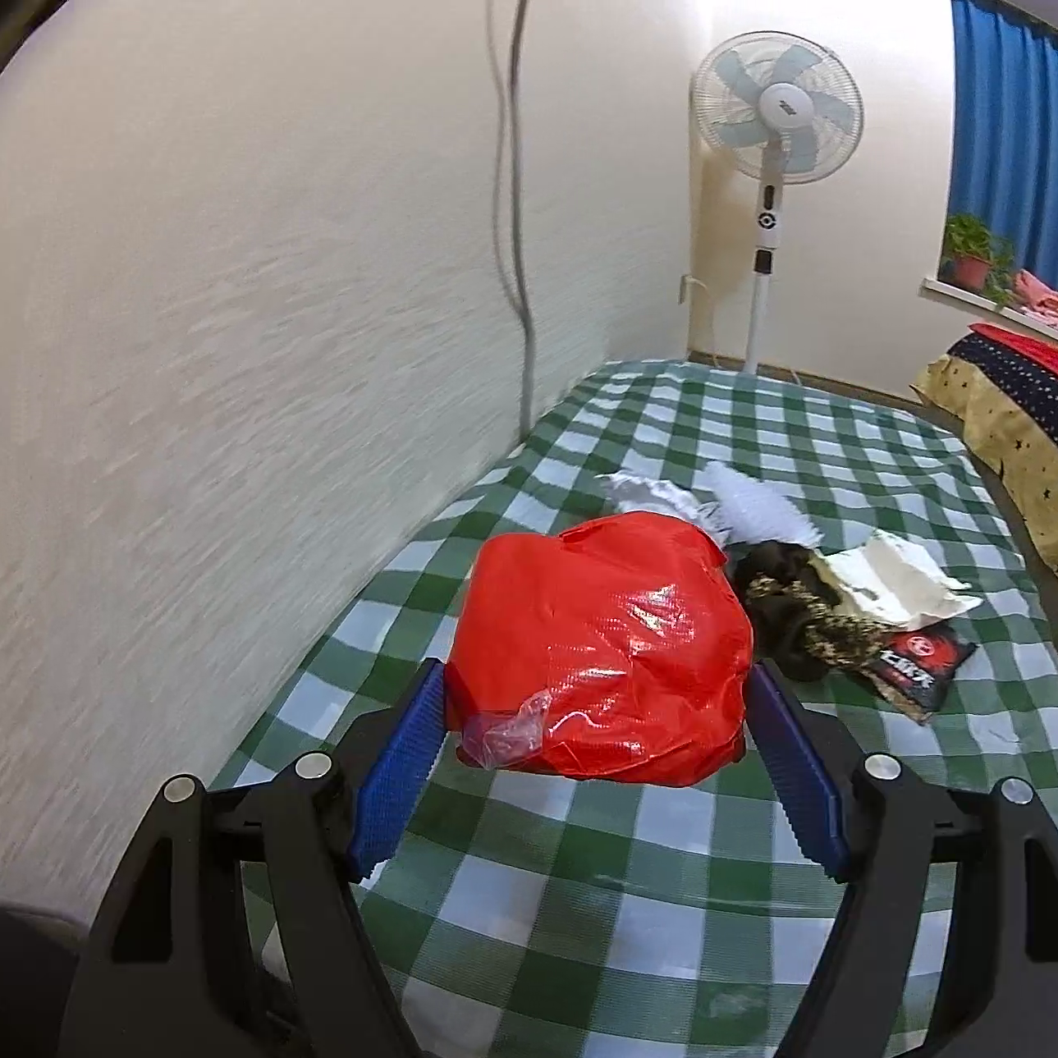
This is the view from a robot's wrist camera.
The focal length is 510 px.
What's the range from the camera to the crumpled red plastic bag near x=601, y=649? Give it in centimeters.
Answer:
10.2
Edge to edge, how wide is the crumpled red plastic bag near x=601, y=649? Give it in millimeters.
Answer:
69
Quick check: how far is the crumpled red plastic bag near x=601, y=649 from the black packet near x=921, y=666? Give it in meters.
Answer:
0.247
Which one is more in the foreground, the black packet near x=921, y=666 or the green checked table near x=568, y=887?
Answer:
green checked table
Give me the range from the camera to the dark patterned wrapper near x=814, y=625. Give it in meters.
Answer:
0.249
